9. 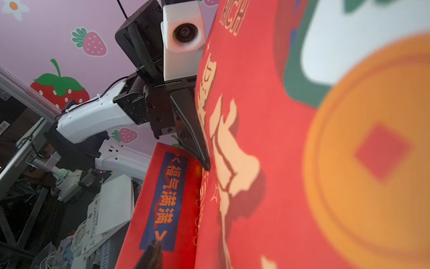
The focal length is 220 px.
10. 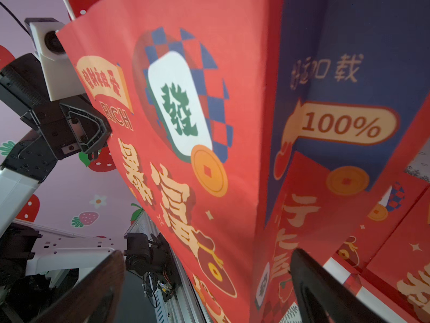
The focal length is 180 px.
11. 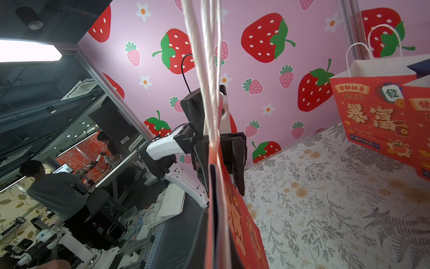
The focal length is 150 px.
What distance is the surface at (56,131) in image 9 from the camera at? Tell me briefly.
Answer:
Roughly 0.405 meters.
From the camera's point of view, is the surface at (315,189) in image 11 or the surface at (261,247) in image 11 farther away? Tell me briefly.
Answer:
The farther one is the surface at (315,189) in image 11.
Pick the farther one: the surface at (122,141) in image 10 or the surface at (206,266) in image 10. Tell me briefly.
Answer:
The surface at (122,141) in image 10 is more distant.
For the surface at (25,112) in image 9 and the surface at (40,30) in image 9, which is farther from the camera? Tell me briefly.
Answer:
The surface at (25,112) in image 9 is further.
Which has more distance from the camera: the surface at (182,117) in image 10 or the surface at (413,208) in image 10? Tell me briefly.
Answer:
The surface at (413,208) in image 10 is deeper.
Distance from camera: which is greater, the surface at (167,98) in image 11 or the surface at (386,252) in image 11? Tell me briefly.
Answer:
The surface at (167,98) in image 11 is further.
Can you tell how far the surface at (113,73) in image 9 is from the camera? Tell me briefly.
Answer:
Somewhere near 0.671 meters.
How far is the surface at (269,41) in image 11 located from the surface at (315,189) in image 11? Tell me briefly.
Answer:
0.573 meters
